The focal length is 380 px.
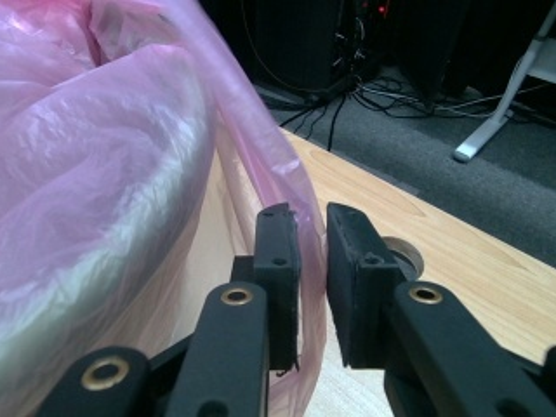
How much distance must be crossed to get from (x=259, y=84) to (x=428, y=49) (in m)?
0.716

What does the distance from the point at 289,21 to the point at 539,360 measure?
1432 mm

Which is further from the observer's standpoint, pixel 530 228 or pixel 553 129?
pixel 553 129

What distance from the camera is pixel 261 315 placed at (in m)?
0.064

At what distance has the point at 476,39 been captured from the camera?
1612mm

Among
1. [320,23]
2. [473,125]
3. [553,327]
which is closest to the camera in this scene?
[553,327]

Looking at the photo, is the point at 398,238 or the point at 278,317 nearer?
the point at 278,317

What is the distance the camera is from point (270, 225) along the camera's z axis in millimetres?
94

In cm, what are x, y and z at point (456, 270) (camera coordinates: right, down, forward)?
(14.9, 5.2, 31.5)

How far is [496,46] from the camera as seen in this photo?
163.7 centimetres

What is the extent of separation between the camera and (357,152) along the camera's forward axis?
1514 millimetres

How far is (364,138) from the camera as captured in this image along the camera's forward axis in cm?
158.3

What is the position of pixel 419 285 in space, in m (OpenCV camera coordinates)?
(0.027, 0.015, 0.071)

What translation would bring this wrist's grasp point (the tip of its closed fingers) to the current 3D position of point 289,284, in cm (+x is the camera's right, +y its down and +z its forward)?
(-0.6, 0.8, -3.7)

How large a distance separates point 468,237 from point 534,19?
1575 millimetres

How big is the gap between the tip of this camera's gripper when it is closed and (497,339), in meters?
0.237

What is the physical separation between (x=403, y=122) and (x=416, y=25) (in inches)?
16.00

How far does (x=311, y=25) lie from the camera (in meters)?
1.440

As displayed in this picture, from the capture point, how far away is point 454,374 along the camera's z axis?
0.167 feet

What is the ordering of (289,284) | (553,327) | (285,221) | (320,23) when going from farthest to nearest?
1. (320,23)
2. (553,327)
3. (285,221)
4. (289,284)

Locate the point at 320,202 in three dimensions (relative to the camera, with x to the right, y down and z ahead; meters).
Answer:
(0.041, -0.006, 0.364)

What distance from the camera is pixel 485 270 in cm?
31.7

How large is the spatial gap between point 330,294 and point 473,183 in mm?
1505

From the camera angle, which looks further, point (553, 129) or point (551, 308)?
point (553, 129)

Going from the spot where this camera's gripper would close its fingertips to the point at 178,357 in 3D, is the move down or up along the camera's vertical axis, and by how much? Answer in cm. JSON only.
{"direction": "down", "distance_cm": 1.9}

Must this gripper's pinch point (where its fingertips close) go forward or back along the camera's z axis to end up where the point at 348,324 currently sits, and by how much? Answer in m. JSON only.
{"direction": "back", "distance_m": 0.034}

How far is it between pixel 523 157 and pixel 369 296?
1.781 m
